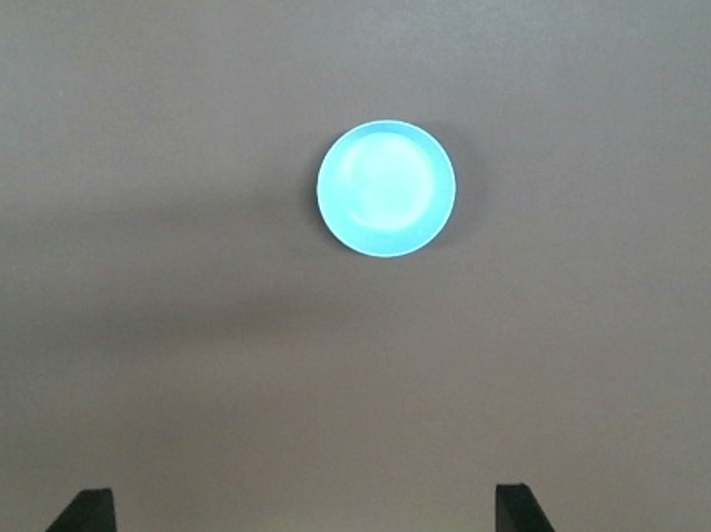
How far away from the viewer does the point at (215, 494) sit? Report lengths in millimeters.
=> Around 693 mm
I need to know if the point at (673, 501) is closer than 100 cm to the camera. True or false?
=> True
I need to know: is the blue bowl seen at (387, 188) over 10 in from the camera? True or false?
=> True
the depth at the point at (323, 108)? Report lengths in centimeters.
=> Around 58.1 cm
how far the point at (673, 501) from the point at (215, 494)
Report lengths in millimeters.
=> Around 488 mm
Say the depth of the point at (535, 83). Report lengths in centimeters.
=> Around 57.1 cm
